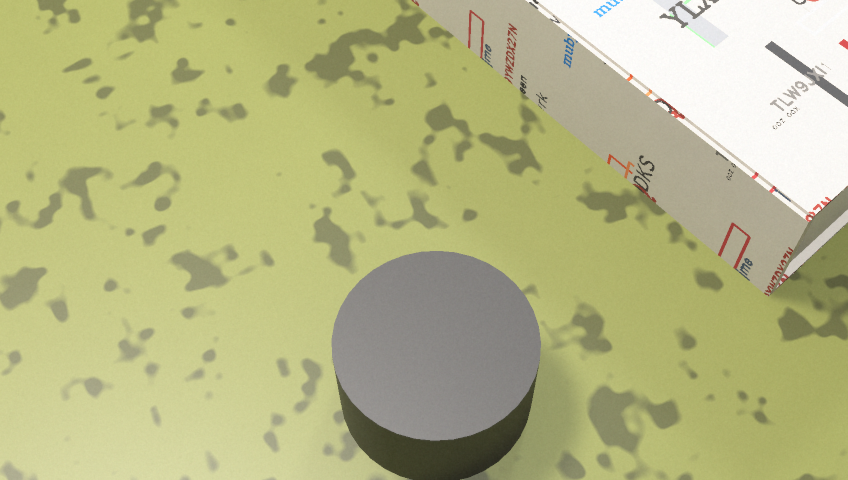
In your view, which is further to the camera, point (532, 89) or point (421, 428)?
point (532, 89)

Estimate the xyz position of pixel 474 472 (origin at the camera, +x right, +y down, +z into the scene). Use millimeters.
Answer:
(10, 45, 215)

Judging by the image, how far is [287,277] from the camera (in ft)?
0.785

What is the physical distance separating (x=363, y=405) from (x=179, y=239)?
0.068 meters

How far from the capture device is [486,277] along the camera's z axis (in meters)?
0.213

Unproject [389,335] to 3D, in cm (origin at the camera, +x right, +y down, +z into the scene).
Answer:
(-0.6, 1.8, 20.7)

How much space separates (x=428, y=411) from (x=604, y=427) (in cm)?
4.2

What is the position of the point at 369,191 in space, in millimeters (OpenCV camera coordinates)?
(-12, -11, 250)

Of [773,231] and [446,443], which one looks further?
[773,231]

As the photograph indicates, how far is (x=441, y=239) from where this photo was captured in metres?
0.244

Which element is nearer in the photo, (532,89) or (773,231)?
(773,231)

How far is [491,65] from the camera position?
0.268 metres

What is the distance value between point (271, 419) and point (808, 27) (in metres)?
0.137

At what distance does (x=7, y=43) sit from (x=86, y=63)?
0.021 metres

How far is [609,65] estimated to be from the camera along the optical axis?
23.0cm

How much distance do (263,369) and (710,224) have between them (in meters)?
0.098

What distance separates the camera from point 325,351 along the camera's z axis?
23.0 cm

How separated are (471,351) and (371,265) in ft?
0.143

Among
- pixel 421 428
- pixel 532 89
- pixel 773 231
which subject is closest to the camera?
pixel 421 428

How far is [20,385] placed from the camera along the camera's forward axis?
8.93 inches

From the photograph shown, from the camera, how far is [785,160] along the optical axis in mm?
216

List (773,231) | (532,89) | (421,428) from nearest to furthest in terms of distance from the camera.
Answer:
(421,428) → (773,231) → (532,89)

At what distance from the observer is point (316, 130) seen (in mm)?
259
